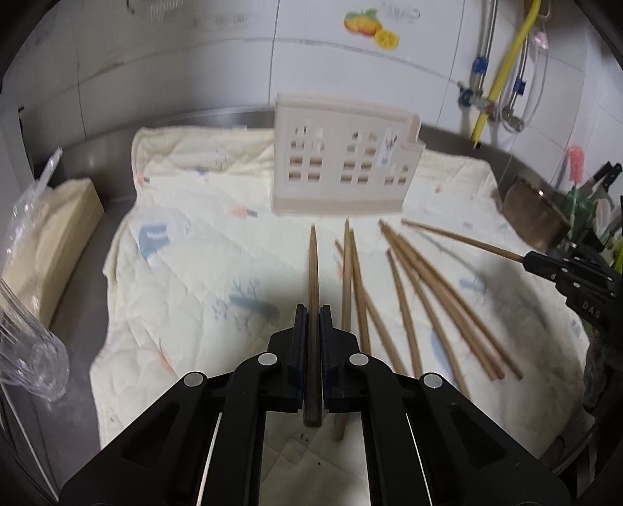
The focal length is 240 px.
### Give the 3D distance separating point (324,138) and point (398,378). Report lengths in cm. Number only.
23

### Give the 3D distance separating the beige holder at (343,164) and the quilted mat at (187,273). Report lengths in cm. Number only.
21

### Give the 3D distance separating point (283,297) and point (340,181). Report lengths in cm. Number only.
15

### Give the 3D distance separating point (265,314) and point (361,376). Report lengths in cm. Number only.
14

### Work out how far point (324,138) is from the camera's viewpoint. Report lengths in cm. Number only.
24

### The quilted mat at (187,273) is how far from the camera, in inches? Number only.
8

